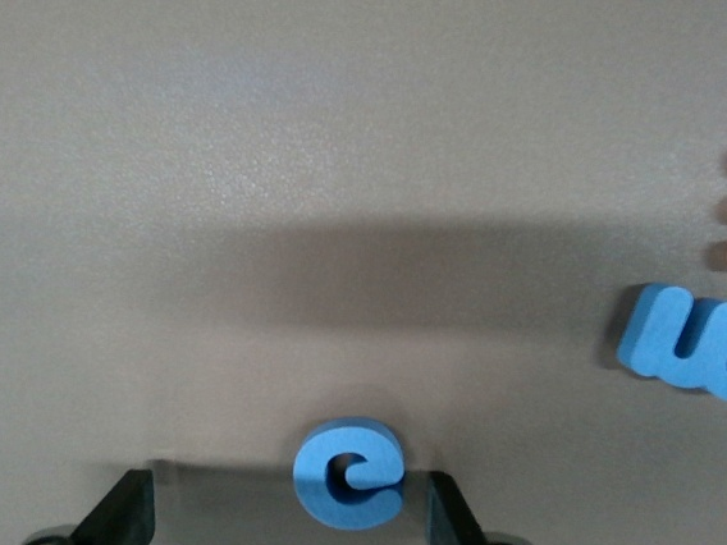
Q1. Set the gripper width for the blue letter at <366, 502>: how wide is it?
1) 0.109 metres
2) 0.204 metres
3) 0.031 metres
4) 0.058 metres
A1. 3

